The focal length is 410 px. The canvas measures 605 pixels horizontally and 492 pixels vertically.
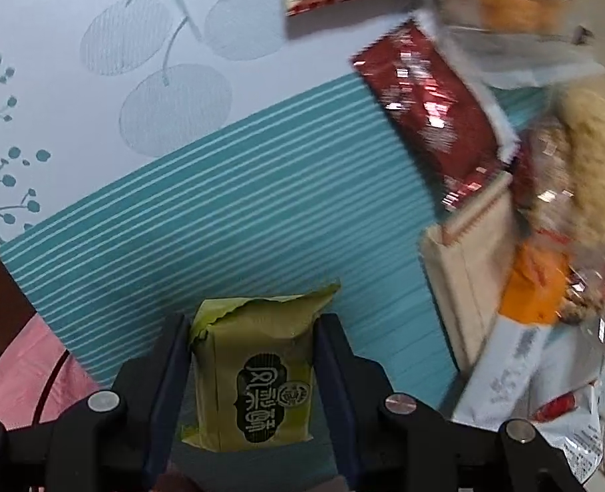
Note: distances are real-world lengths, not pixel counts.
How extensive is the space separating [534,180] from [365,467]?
161 mm

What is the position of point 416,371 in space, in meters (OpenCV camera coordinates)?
(0.071, 0.077, 0.238)

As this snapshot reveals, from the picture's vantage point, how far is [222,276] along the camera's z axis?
17.9 cm

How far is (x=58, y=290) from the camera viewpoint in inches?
6.22

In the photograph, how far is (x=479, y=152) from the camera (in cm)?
17.9

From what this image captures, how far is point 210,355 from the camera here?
0.111 meters

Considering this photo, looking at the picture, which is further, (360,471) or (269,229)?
(269,229)

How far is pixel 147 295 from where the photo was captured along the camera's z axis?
17.2 cm

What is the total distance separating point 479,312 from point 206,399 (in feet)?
0.524

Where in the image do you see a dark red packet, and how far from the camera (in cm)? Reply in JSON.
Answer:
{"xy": [434, 112], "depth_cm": 16.8}

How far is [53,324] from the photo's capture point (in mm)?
162

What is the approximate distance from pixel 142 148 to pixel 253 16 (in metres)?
0.070

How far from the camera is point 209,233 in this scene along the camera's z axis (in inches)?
6.72

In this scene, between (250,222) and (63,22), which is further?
(250,222)

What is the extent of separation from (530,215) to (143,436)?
19.3 cm

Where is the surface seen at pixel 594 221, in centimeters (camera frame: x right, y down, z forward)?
(16.0, -1.0, 18.2)

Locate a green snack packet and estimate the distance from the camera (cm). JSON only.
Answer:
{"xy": [255, 384], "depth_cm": 11.8}

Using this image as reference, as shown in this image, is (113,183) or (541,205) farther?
(541,205)

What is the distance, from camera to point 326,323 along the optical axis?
0.376 ft
